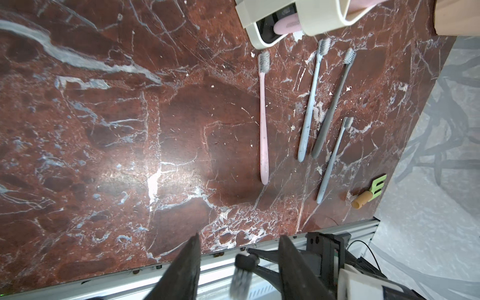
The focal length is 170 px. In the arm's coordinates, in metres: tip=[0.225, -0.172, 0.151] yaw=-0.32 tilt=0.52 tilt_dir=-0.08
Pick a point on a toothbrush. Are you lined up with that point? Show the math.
Toothbrush: pixel (324, 44)
Spot straight below the gripper: (184, 156)
Gap right in the picture ~ 0.212 m
Gap up in the picture ~ 0.130 m
Picture right, in the arm's axes = (cos(yaw), sin(yaw)) = (cos(-0.32), sin(-0.32)) = (0.949, -0.315)
Picture up, in the arm's axes = (-sin(yaw), cos(yaw)) = (0.315, 0.949)
Move = gap right * picture right + gap up * picture up = 0.212 * (0.949, -0.315) + 0.130 * (0.315, 0.949) = (0.242, 0.057) m
Target = tip + move = (0.225, -0.172) + (0.242, 0.057) = (0.467, -0.115) m
Distance to move = sqrt(0.242**2 + 0.057**2) = 0.249 m
Lined up (within 0.02 m)? 0.249 >= 0.02, so no
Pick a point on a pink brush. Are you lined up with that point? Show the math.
Pink brush: pixel (264, 56)
Spot straight below the gripper: (184, 156)
Gap right in the picture ~ 0.104 m
Gap up in the picture ~ 0.108 m
Picture right, in the arm's axes = (cos(yaw), sin(yaw)) = (cos(-0.32), sin(-0.32)) = (0.949, -0.315)
Picture up, in the arm's axes = (-sin(yaw), cos(yaw)) = (0.315, 0.949)
Move = gap right * picture right + gap up * picture up = 0.104 * (0.949, -0.315) + 0.108 * (0.315, 0.949) = (0.133, 0.070) m
Target = tip + move = (0.225, -0.172) + (0.133, 0.070) = (0.358, -0.102) m
Distance to move = sqrt(0.133**2 + 0.070**2) = 0.150 m
Lined up (within 0.02 m)? 0.150 >= 0.02, so no
